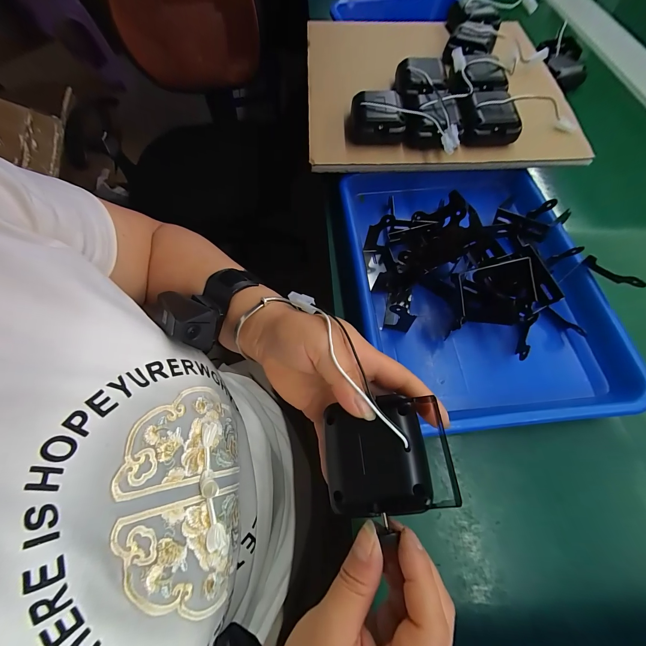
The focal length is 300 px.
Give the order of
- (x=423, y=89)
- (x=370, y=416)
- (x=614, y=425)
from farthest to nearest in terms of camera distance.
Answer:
1. (x=423, y=89)
2. (x=614, y=425)
3. (x=370, y=416)

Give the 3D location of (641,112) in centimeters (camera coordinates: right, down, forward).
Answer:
(55.6, -36.7, 51.8)

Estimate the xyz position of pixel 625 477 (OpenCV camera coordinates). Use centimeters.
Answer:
(27.0, 13.8, 26.6)

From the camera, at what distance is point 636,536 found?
245mm

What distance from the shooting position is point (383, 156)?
1.199 ft

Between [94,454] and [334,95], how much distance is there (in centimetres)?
78.9

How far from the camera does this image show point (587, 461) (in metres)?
0.268

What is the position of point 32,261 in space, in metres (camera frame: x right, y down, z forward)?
(-0.155, -0.033, 0.158)

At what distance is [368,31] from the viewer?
1.694ft

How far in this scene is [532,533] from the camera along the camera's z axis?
0.241 metres

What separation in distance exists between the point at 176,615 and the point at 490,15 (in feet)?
2.535

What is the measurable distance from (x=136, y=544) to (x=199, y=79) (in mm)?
1412

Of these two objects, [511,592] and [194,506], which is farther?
[511,592]

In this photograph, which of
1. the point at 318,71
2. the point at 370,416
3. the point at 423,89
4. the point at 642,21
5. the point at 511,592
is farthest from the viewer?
the point at 642,21

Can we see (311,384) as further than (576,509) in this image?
No

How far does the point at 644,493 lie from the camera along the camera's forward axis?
0.261 m

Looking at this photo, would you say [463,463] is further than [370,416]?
Yes

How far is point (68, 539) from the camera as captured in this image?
13.7 cm

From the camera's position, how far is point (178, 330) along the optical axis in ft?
0.726

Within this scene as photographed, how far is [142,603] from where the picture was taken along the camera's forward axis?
5.82 inches

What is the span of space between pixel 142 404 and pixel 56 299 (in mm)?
76

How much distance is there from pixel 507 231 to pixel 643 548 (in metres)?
0.314

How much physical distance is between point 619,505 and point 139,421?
1.261 ft
